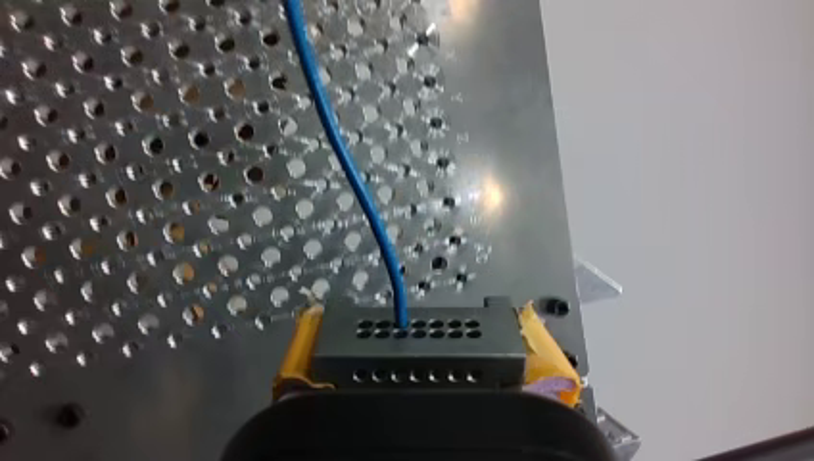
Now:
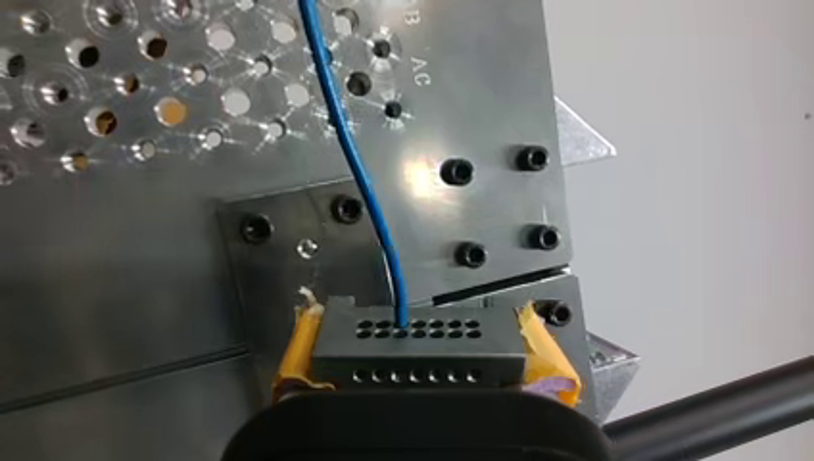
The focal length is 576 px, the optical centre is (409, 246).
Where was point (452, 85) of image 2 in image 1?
[501, 260]
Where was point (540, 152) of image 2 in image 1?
[563, 303]
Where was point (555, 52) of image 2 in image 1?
[577, 218]
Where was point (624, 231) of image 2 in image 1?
[631, 341]
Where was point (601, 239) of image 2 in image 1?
[613, 347]
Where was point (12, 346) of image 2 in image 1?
[221, 437]
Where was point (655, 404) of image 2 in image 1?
out of view
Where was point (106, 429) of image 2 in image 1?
out of view
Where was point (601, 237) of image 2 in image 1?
[613, 346]
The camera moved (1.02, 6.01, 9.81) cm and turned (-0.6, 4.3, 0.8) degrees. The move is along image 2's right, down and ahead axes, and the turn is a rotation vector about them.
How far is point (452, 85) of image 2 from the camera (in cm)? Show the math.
Same point in image 1: (501, 260)
Lens distortion: small
With the camera's turn undone = (501, 260) rotated by (0.6, -4.3, -0.8) degrees = (457, 253)
Parallax in y = 253 - 85 = 168 px
Pixels from centre = 253 - 246 = 7 px
Depth = (focal length * move down - pixels from centre * move ahead) / parallax = (576 * 6.01 - 7 * 9.81) / 168 = (3461.76 - 68.67) / 168 = 3393.09 / 168 = 20.2 cm
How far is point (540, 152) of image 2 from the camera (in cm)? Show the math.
Same point in image 1: (563, 303)
Lens distortion: small
With the camera's turn undone = (563, 303) rotated by (0.6, -4.3, -0.8) degrees = (518, 294)
Parallax in y = 294 - 152 = 142 px
Pixels from centre = 294 - 246 = 48 px
Depth = (focal length * move down - pixels from centre * move ahead) / parallax = (576 * 6.01 - 48 * 9.81) / 142 = (3461.76 - 470.88) / 142 = 2990.88 / 142 = 21.1 cm
